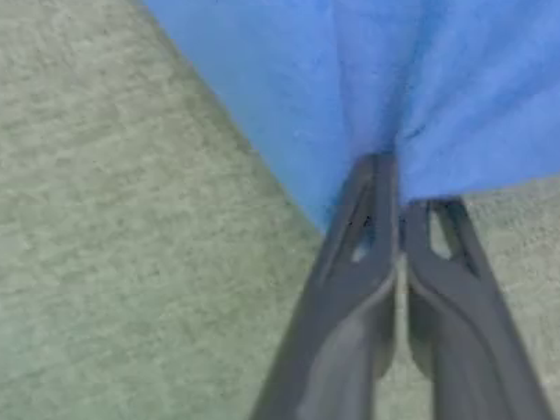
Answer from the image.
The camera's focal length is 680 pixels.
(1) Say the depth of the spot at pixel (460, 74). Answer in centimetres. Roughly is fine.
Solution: Looks like 10 centimetres.
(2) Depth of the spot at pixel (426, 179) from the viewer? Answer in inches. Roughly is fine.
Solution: About 4 inches.
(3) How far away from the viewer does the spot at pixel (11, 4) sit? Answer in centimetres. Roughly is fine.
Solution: 9 centimetres from the camera.
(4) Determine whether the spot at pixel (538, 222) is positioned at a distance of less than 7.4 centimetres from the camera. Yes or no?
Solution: No.
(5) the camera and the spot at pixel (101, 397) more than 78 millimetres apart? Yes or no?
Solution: Yes.
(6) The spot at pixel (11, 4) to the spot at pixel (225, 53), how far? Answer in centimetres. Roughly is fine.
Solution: That's roughly 3 centimetres.
